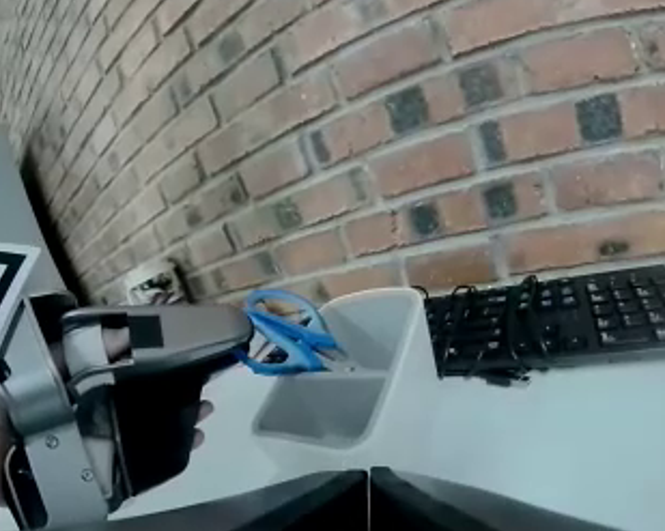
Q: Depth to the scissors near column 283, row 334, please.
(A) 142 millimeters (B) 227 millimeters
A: B
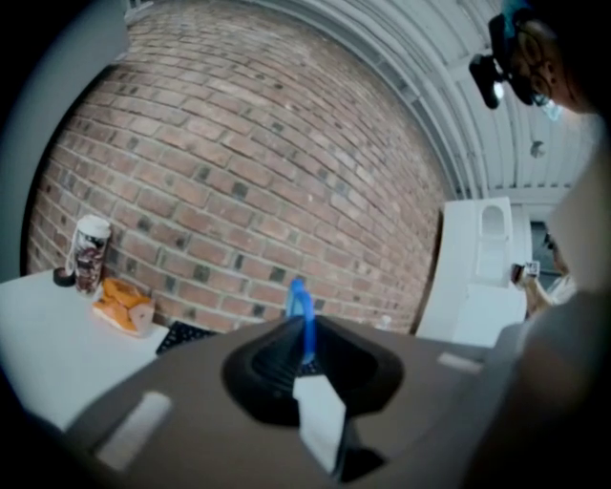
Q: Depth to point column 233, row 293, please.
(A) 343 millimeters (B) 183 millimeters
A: A
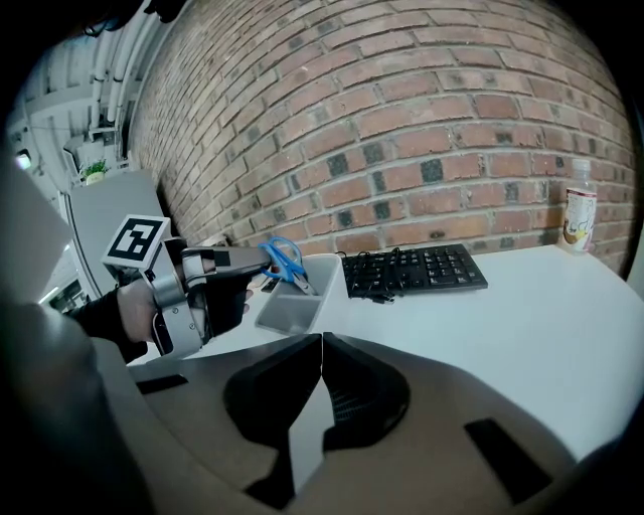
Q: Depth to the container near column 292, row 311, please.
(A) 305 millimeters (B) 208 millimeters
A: B
